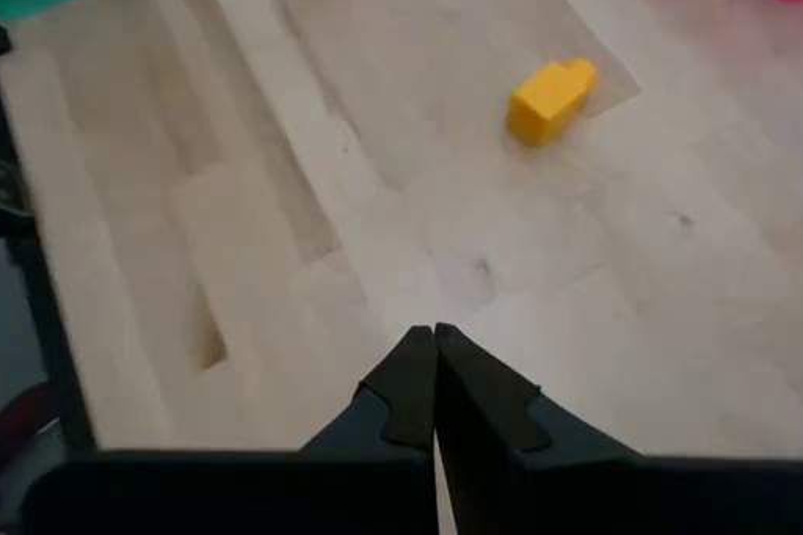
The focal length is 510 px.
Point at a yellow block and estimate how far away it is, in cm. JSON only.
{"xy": [551, 96], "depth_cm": 32.1}
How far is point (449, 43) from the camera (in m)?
0.378
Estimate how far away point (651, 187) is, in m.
0.327
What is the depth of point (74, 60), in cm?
40.3
